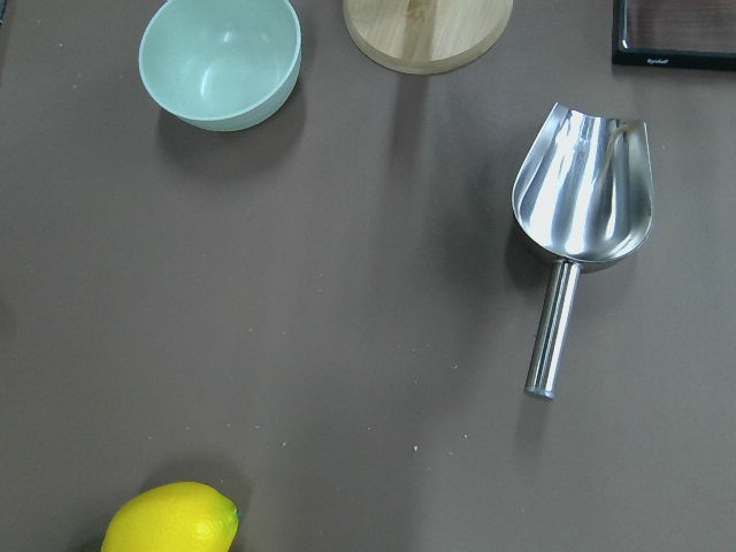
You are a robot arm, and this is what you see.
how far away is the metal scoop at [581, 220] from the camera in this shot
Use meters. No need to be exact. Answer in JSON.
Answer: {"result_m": 0.39}
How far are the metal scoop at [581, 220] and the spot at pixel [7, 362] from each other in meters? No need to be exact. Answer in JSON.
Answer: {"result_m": 0.47}
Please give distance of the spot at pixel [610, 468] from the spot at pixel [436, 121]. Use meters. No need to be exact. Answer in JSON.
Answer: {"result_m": 0.30}
